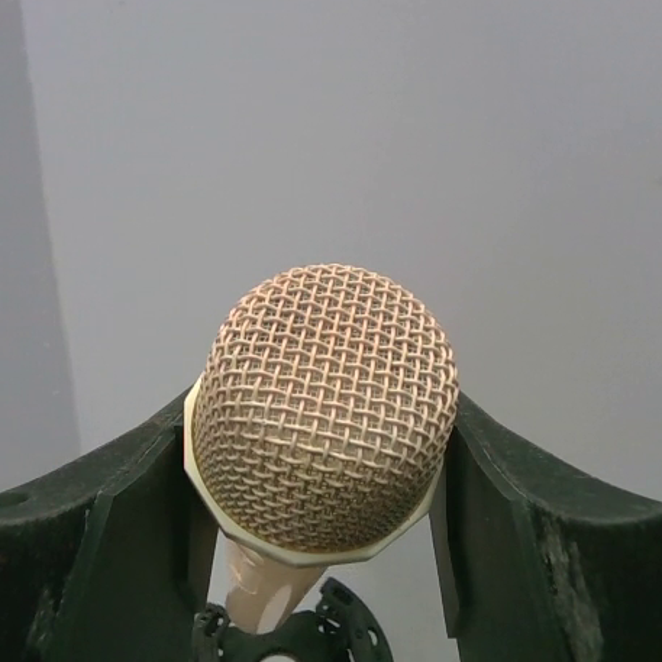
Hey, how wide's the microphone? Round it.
0.06 m.
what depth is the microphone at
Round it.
0.10 m.
